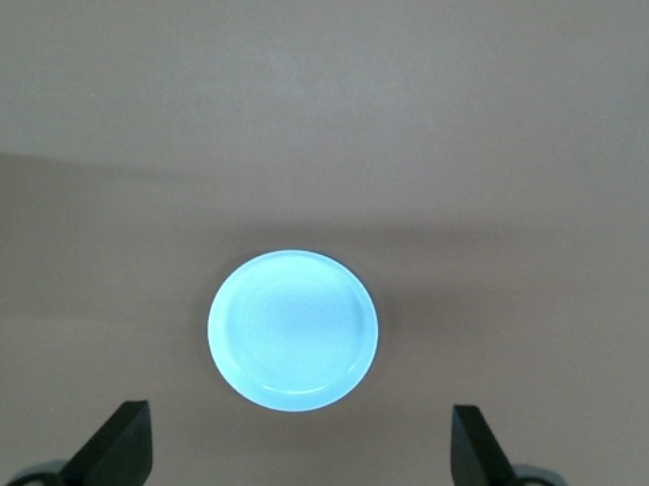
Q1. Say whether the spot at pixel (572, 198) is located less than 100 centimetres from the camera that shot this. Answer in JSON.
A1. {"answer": true}

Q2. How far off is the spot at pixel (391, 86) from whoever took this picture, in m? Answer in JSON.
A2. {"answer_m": 0.526}

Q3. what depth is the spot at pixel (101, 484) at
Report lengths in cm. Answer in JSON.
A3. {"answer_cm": 12.1}

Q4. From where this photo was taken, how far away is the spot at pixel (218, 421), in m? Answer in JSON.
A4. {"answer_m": 0.601}

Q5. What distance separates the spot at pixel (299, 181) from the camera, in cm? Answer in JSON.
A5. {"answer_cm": 54.7}

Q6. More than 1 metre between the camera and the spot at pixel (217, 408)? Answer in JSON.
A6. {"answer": false}

